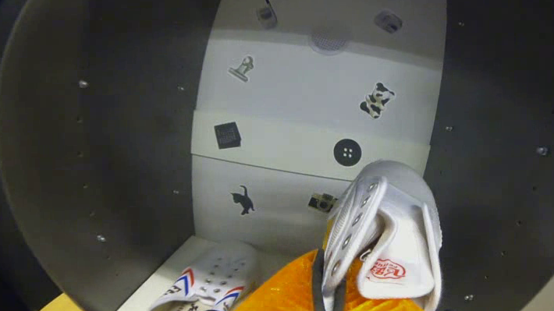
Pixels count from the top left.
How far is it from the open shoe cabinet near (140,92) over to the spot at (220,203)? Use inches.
9.0 inches

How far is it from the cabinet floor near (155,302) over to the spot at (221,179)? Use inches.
9.0 inches

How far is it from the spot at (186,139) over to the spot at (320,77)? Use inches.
8.5 inches

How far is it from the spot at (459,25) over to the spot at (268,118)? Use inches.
11.9 inches

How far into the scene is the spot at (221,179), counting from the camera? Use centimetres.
38.1 centimetres

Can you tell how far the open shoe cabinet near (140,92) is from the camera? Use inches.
9.2 inches

